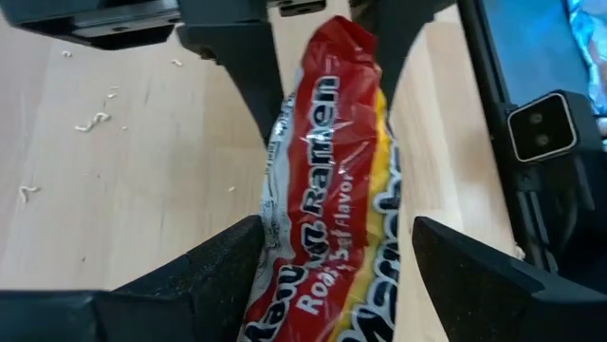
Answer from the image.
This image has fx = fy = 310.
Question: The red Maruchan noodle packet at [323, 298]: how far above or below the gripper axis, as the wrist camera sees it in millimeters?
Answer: 4 down

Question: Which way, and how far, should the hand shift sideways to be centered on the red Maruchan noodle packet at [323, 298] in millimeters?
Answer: 5 left

